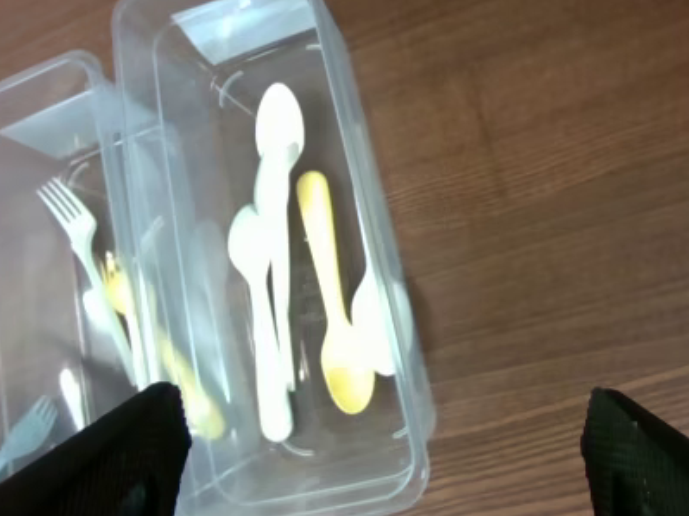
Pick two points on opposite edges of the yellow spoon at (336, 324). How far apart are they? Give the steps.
True size ≈ 15.8 cm
Endpoints: (301, 177), (357, 412)
Apparent size = sqrt((357 - 301)^2 + (412 - 177)^2) = 242 px
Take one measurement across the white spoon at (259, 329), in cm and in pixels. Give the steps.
True size ≈ 15.6 cm
Endpoints: (243, 210), (274, 440)
Apparent size = sqrt((274 - 243)^2 + (440 - 210)^2) = 232 px
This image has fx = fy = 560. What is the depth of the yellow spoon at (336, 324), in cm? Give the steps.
Depth = focal length * true size / apparent size = 560 * 15.8 / 242 = 36.6 cm
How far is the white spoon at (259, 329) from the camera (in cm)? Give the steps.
Depth = focal length * true size / apparent size = 560 * 15.6 / 232 = 37.7 cm
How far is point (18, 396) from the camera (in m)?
0.375
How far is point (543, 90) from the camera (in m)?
0.372
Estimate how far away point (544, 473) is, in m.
0.322
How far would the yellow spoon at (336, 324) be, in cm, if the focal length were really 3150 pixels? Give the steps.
Depth = focal length * true size / apparent size = 3150 * 15.8 / 242 = 205.7 cm
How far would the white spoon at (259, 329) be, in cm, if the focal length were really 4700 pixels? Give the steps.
Depth = focal length * true size / apparent size = 4700 * 15.6 / 232 = 316.0 cm
